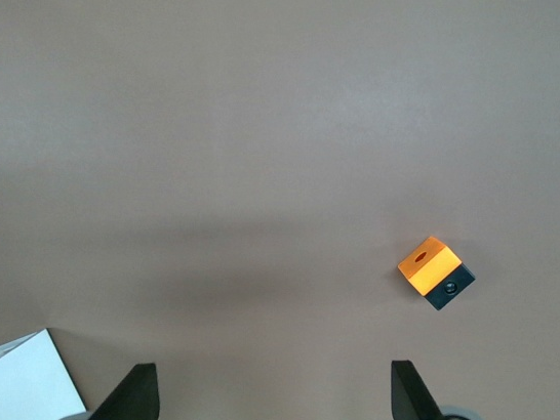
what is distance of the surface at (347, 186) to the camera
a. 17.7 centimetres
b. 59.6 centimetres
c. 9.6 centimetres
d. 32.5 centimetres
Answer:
b
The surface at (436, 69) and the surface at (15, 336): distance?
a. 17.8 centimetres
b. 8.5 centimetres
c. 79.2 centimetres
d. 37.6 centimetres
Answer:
c
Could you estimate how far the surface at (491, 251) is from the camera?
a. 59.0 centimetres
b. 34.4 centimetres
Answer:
a
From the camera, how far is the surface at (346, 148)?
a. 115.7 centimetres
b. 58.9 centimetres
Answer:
b
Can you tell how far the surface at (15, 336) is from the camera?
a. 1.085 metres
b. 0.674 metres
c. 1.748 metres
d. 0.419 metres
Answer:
b
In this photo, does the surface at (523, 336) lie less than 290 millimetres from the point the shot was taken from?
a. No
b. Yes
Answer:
a
